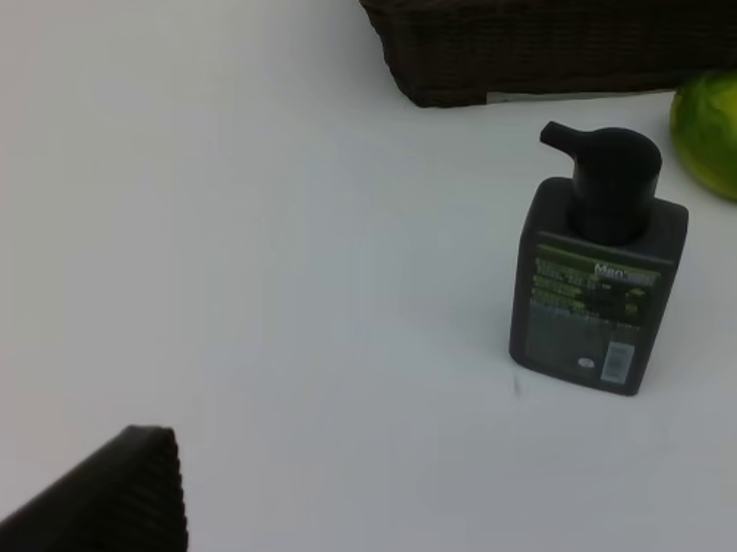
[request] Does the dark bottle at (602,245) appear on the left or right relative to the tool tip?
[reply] My answer: right.
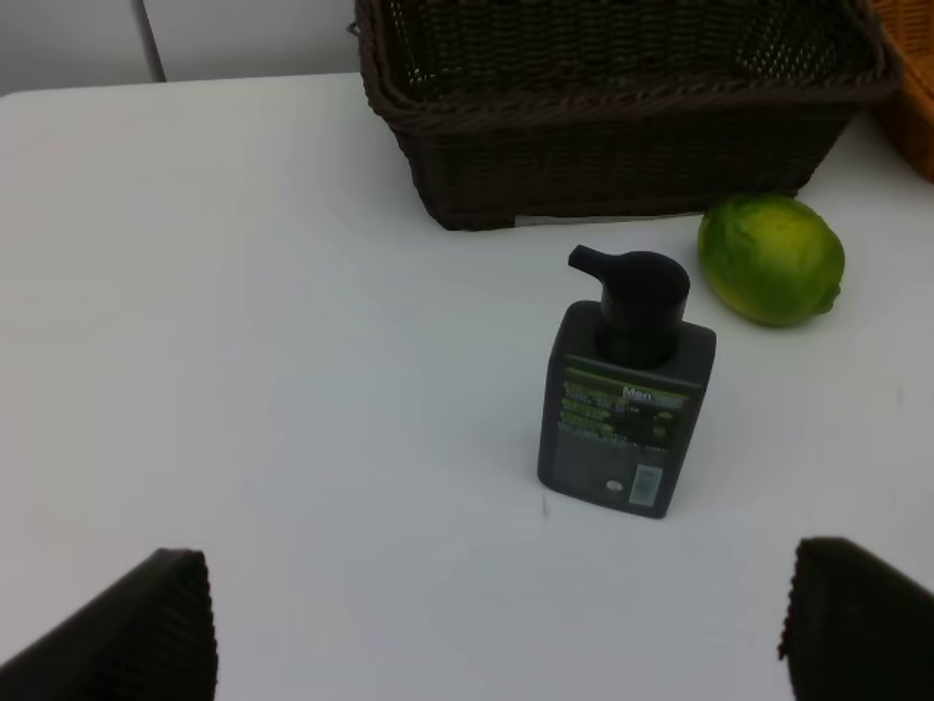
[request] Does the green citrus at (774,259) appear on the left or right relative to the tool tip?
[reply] My answer: right.
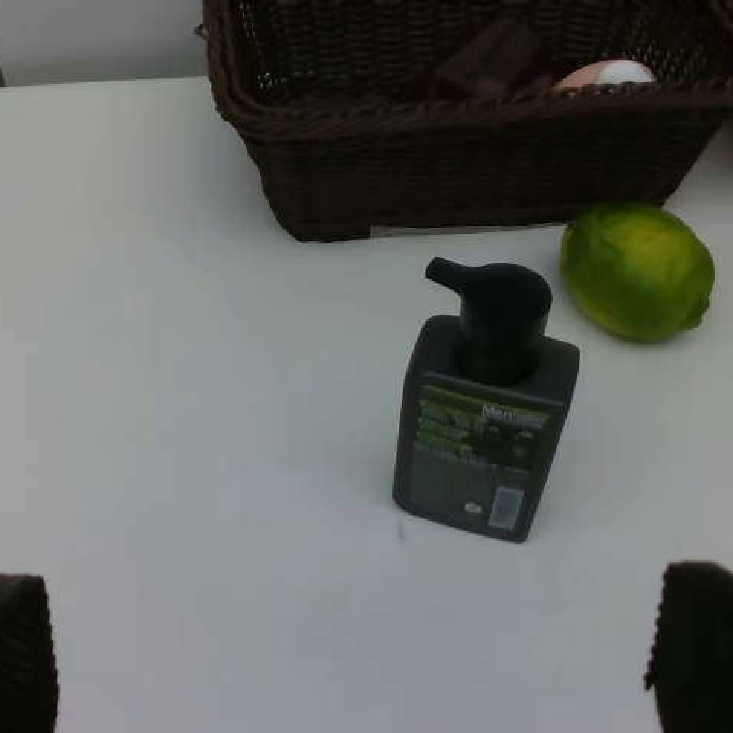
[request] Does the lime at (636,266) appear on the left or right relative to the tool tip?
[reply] My answer: right.
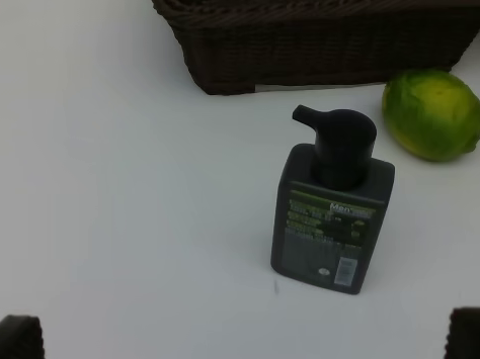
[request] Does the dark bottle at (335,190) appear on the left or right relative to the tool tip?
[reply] My answer: right.
